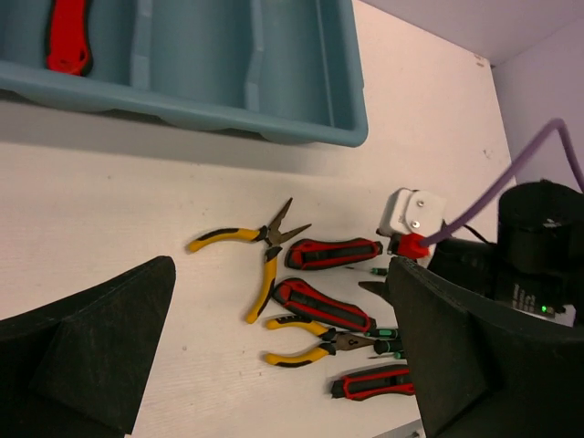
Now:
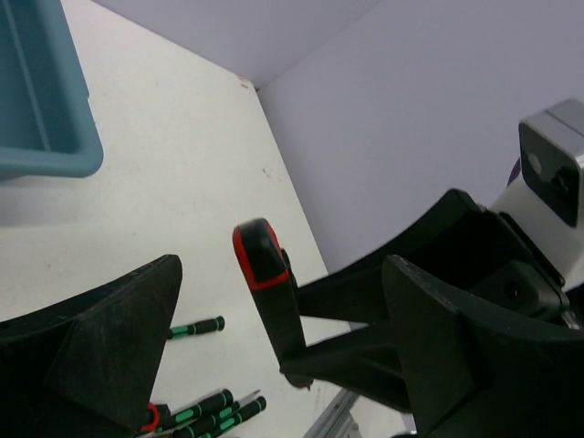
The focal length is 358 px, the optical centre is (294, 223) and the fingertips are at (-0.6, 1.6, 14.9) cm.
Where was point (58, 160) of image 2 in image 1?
[339, 133]
